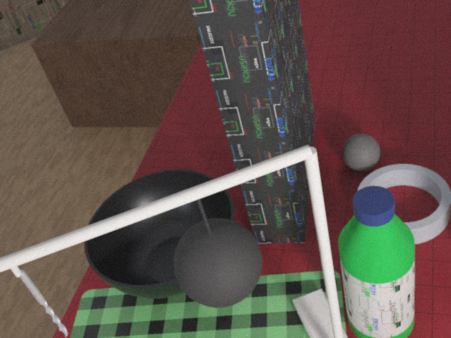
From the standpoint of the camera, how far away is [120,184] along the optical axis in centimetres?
182.2

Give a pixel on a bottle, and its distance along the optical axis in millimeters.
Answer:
(378,267), 444 millimeters

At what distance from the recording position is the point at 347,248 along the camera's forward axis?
0.457 metres

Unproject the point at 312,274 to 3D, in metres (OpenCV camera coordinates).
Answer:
(0.088, 0.107, 0.589)

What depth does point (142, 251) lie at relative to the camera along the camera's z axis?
653 mm

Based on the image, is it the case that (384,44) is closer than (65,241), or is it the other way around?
(65,241)

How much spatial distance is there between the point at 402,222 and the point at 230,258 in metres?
0.171

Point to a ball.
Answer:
(361, 152)

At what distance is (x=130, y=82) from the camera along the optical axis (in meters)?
1.879

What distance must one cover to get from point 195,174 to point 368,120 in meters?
0.247

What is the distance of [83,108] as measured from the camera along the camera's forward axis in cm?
201.7

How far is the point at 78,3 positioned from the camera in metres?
2.019

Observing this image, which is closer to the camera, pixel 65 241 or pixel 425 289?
pixel 65 241

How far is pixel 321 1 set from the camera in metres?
0.989

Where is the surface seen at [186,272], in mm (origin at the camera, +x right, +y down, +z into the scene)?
(-24, 63, 354)

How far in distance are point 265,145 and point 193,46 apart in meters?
1.239

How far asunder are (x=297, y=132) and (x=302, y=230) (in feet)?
0.337

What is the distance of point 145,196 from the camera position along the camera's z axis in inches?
26.21

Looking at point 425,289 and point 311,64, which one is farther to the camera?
point 311,64
